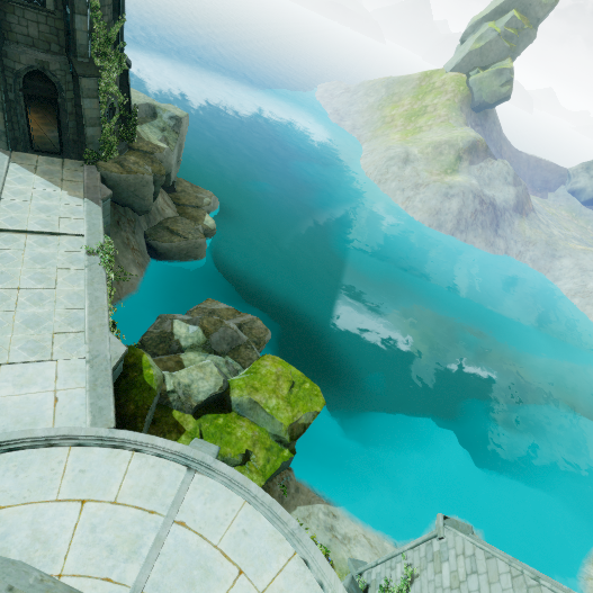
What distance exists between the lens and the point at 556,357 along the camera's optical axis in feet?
116

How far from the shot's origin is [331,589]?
27.3 ft

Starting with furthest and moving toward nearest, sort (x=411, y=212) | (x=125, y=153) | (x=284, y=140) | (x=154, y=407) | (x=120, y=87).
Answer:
(x=284, y=140)
(x=411, y=212)
(x=125, y=153)
(x=120, y=87)
(x=154, y=407)

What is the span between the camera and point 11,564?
4.68 feet

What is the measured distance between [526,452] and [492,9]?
6479cm

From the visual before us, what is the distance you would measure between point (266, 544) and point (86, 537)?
13.4ft

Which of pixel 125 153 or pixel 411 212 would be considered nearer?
pixel 125 153

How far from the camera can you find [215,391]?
540 inches

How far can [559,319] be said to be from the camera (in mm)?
39663

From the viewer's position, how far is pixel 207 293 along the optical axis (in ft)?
82.0

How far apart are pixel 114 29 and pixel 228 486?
19.6m

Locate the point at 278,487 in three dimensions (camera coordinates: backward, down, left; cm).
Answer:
(-1322, 723, 68)

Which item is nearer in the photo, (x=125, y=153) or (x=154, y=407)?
(x=154, y=407)

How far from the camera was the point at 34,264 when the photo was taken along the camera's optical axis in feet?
41.6

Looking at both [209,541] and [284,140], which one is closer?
[209,541]

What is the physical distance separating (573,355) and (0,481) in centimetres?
4455

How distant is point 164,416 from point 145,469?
3203 mm

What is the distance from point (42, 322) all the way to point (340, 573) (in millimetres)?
12771

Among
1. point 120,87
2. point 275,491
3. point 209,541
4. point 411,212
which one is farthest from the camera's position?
point 411,212

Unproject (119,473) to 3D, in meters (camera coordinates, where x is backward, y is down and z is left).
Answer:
(-8.77, 4.42, 4.41)

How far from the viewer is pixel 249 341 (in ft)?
60.2

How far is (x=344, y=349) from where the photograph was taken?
3088cm

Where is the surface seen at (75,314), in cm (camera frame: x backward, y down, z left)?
(-1174, 61, 720)
